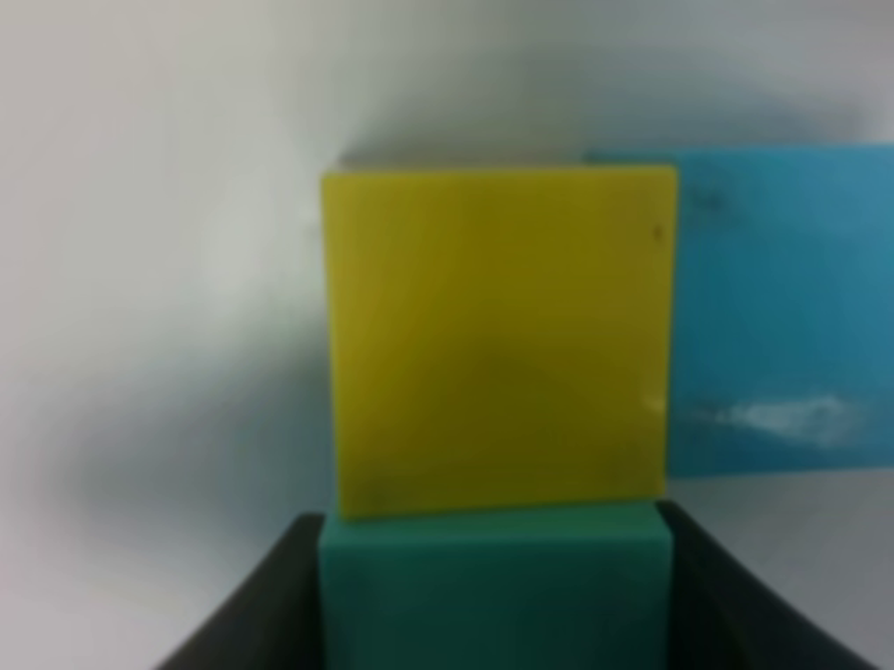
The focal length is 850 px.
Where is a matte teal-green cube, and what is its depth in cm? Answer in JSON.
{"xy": [493, 585], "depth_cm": 11.1}
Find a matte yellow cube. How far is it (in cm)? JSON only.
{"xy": [496, 341], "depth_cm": 10.9}
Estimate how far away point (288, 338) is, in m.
0.141
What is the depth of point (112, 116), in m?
0.134
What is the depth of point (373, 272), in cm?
10.7
